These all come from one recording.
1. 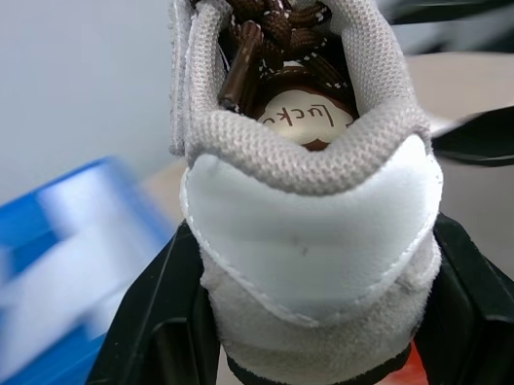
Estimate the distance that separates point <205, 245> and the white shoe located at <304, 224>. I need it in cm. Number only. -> 1.8
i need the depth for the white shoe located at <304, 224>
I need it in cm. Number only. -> 5.6
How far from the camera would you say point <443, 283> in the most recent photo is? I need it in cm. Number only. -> 6.4
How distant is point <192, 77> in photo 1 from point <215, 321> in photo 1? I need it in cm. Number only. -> 4.4
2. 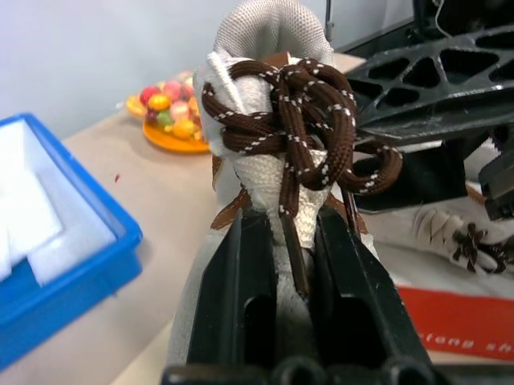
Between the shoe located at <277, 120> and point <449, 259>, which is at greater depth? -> point <449, 259>
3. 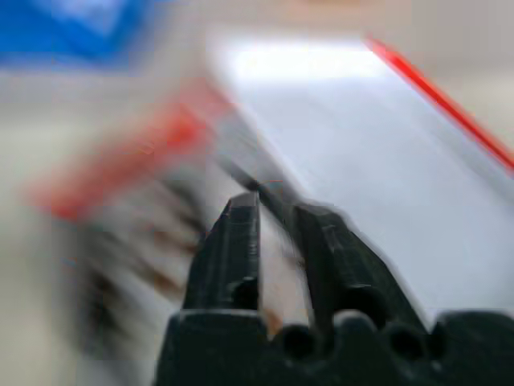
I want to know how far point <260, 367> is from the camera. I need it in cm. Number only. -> 5.1
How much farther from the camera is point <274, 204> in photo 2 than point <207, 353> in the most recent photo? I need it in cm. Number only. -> 2.7
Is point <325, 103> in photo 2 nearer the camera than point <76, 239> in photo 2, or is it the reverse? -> point <325, 103> in photo 2
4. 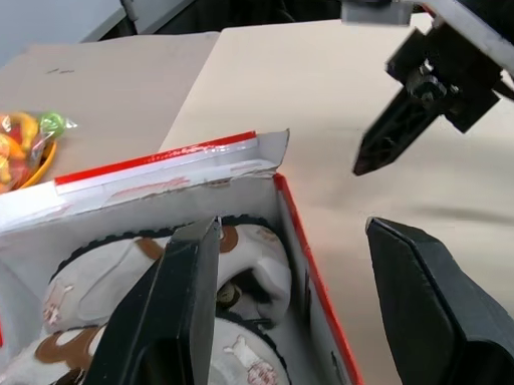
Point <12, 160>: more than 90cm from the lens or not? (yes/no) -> No
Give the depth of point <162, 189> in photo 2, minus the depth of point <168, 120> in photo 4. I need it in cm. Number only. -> -7.1
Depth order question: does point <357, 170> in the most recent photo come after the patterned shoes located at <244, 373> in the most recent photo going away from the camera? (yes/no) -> Yes
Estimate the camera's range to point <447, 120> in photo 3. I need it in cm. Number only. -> 22.8
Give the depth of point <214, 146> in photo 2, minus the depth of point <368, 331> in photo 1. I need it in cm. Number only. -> 3.1
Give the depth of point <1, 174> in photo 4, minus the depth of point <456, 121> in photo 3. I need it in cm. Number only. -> 16.2
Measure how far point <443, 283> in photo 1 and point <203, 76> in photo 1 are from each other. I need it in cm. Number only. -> 5.6
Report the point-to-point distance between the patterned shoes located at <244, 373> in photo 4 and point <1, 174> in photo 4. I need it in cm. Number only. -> 33.0
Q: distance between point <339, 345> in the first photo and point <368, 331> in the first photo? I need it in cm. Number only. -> 0.5
